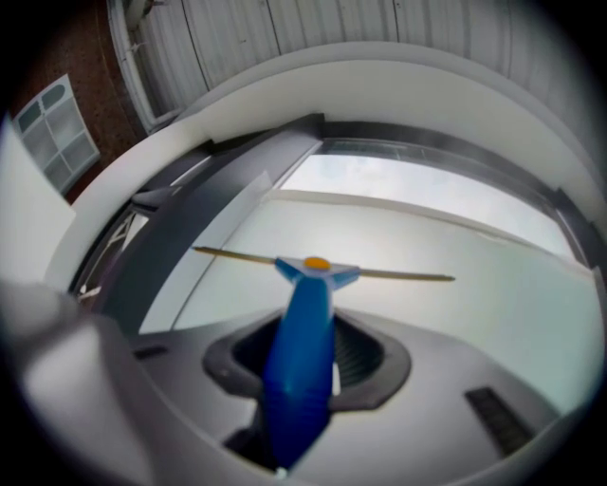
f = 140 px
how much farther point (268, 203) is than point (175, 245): 15 centimetres.
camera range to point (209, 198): 21 centimetres.
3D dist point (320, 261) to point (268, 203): 25 centimetres.
